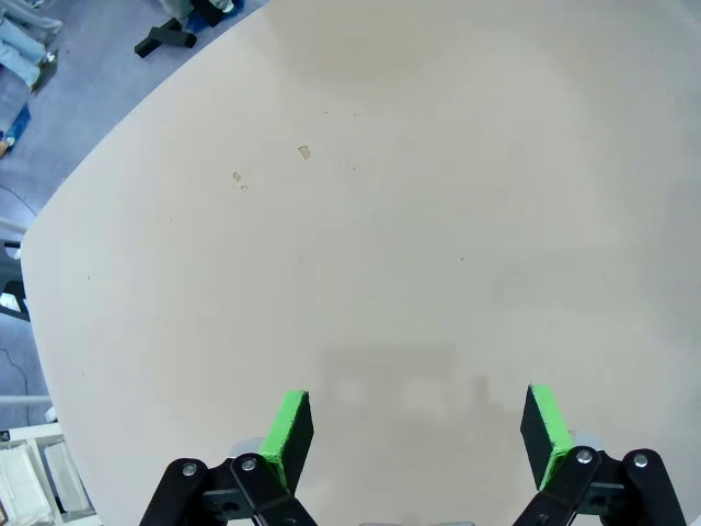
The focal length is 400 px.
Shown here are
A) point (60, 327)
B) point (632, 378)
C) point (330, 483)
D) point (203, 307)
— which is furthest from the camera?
point (60, 327)

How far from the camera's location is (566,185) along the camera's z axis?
0.228 m

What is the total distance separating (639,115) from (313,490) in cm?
35.3

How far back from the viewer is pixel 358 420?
0.241 metres

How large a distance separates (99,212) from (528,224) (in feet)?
1.257

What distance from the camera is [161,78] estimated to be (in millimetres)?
1569

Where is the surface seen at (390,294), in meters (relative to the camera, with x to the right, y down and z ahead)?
(0.026, 0.017, 0.249)

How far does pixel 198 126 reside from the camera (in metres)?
0.321

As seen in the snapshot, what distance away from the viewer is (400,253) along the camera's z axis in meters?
0.252

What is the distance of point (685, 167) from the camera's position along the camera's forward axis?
20.3 cm

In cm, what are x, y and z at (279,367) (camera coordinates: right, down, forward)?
(-4.7, 6.8, 26.2)

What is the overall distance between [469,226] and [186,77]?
0.995 ft

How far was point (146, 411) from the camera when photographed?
0.288m

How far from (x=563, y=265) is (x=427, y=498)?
6.67 inches

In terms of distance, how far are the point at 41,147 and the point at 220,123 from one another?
2432mm

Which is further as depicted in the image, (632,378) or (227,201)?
(227,201)

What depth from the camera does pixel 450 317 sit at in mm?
236

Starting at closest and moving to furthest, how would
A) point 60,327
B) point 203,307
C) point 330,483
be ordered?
1. point 330,483
2. point 203,307
3. point 60,327

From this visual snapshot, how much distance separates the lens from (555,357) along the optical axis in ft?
0.701

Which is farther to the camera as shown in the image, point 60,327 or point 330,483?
point 60,327

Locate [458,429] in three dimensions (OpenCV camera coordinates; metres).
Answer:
(0.067, 0.099, 0.223)

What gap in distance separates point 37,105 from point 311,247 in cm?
296.3
